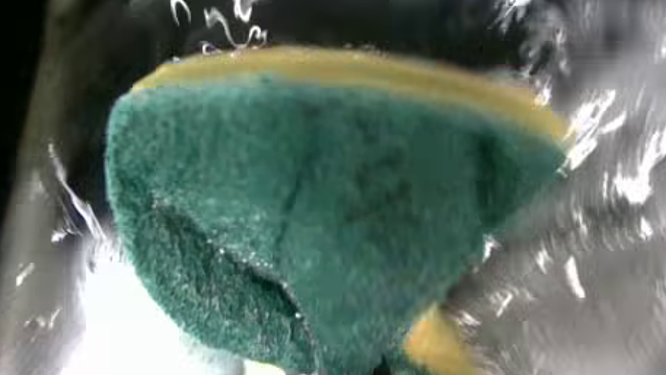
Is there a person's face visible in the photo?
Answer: No, there is not.
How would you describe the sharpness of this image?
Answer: The image is rather blurry, with smeared highlights in the background.
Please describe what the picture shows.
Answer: The picture shows a green, fabric-like item with yellow edging in front of a shiny, grey and reflective background.
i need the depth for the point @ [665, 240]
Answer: Approx. 101 millimetres
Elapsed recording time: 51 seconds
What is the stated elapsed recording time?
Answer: 51 seconds
